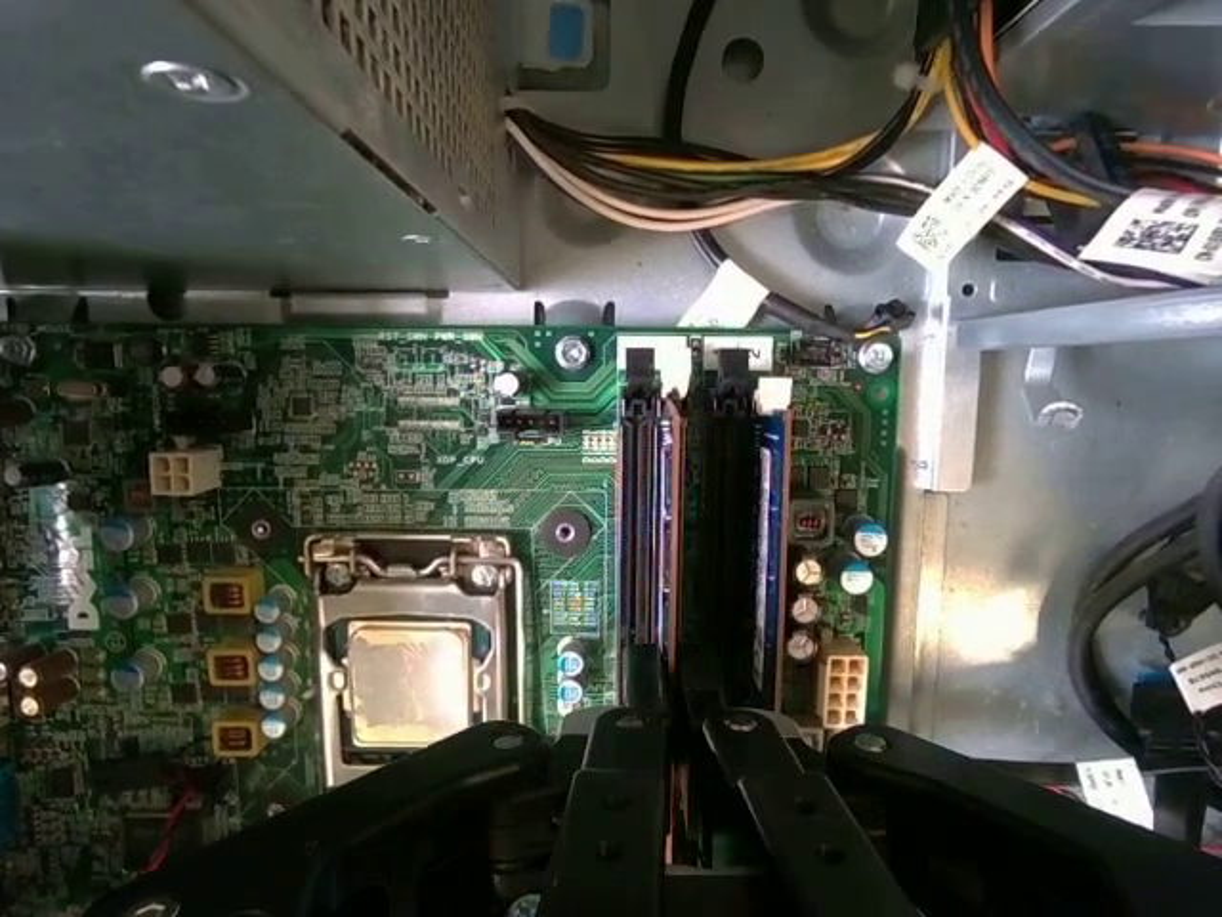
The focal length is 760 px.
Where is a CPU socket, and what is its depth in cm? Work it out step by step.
Pixel: (422, 648)
Endpoints: (320, 661), (522, 643)
Span in pixels = sqrt((522 - 320)^2 + (661 - 643)^2) = 203 px
True span ≈ 5.0 cm
Depth = focal length * true span / span in pixels = 760 * 5.0 / 203 = 18.7 cm
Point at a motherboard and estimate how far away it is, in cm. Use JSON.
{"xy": [302, 553], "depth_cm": 18.6}
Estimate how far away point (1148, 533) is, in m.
0.195
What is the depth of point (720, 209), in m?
0.177
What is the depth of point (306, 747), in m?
0.191
